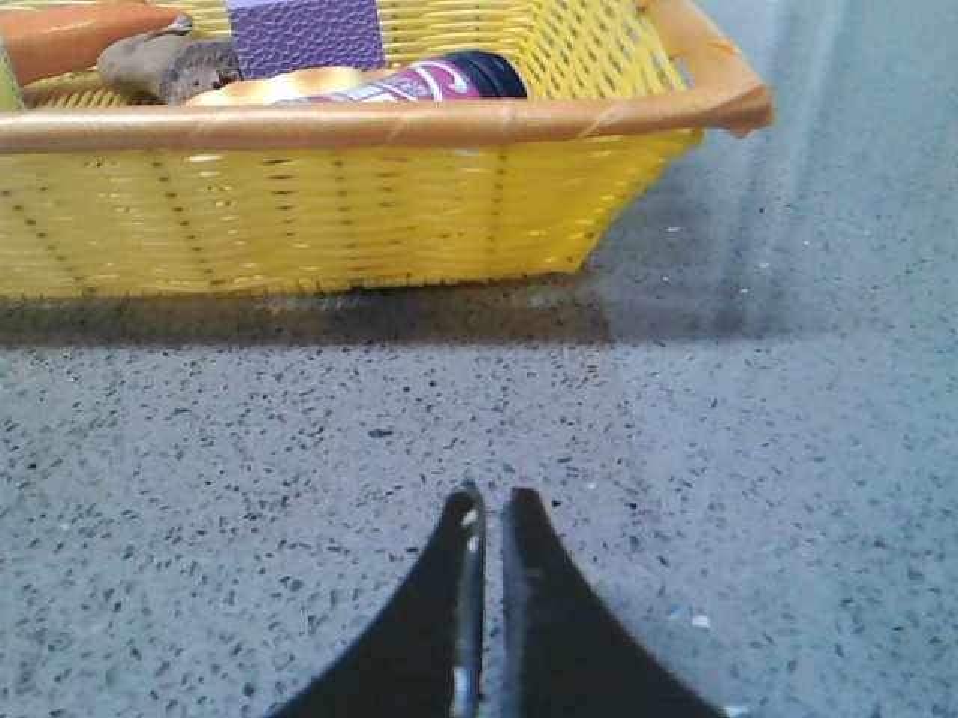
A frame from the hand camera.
| pre-approach end effector alignment for the pink-labelled can | 0.1 in to the left; 2.7 in up |
| lateral and vertical gripper move to the toy carrot | 8.0 in to the left; 3.2 in up |
| the pink-labelled can forward distance from tips along the tool axis | 5.9 in |
| the toy carrot along-axis offset from the jaw tips | 11.2 in |
